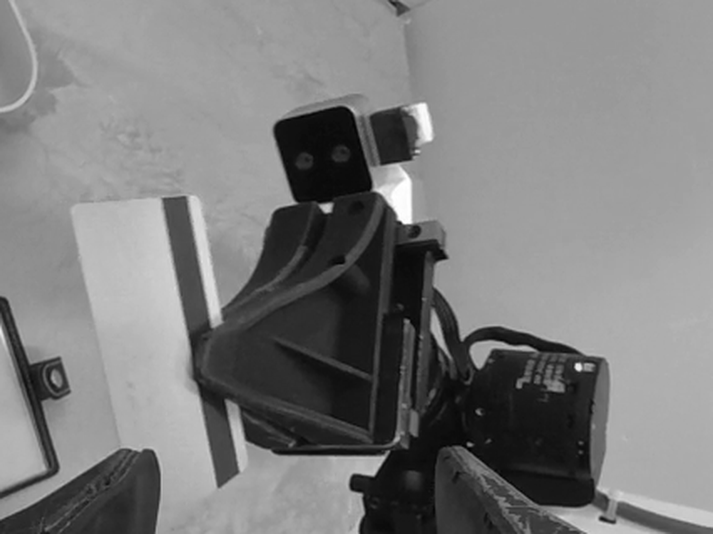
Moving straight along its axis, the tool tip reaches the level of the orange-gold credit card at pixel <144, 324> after 1.9 inches.
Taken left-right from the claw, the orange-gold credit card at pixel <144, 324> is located 1.6 inches left.
